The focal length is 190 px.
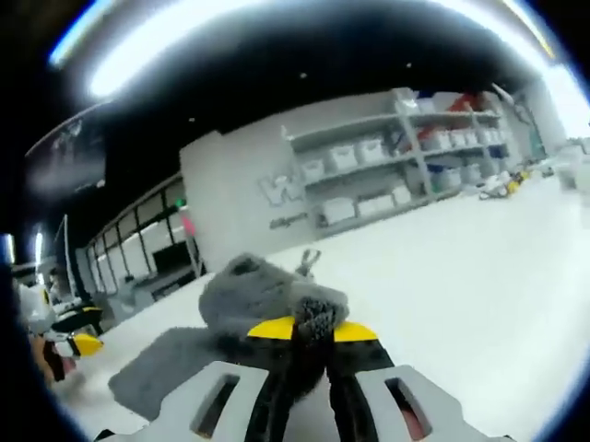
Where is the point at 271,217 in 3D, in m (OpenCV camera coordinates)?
(-0.503, -0.161, 2.705)

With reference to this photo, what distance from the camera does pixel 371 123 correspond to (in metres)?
2.126

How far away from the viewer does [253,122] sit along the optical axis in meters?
2.655

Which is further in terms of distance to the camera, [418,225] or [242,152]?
[242,152]

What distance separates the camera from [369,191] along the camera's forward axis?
2.666 m

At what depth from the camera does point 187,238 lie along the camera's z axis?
2.379m

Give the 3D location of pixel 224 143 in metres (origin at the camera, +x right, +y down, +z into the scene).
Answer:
(-1.295, -1.346, 2.649)

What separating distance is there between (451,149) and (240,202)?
312.2 centimetres

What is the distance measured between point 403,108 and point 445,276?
2.683 metres

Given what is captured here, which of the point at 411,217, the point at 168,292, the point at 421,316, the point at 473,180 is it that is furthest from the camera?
the point at 473,180

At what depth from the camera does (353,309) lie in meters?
0.257

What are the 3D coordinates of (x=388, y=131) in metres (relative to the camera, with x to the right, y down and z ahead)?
(1.242, -1.508, 2.556)

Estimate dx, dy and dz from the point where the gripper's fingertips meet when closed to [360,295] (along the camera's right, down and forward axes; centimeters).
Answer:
(7.4, 5.0, 16.6)

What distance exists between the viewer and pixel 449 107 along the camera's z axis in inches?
102.58

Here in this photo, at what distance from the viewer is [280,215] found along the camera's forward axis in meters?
2.704

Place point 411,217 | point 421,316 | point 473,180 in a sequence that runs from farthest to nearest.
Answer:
point 473,180 > point 411,217 > point 421,316

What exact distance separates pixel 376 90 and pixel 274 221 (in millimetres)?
2789

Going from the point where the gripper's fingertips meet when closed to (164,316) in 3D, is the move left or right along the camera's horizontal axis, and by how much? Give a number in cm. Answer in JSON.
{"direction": "left", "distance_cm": 42.6}

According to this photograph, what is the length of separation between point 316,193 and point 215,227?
152.4 cm

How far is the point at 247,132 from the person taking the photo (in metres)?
2.664

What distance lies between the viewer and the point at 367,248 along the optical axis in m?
0.575

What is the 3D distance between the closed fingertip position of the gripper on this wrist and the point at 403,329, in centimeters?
11.5

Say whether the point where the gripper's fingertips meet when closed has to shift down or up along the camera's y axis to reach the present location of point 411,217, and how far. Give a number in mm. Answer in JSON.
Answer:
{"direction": "up", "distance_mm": 109}

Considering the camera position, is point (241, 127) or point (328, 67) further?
point (241, 127)

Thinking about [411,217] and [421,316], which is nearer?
[421,316]

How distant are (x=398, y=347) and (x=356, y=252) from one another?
43.0 cm

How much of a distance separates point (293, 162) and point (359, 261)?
177.0cm
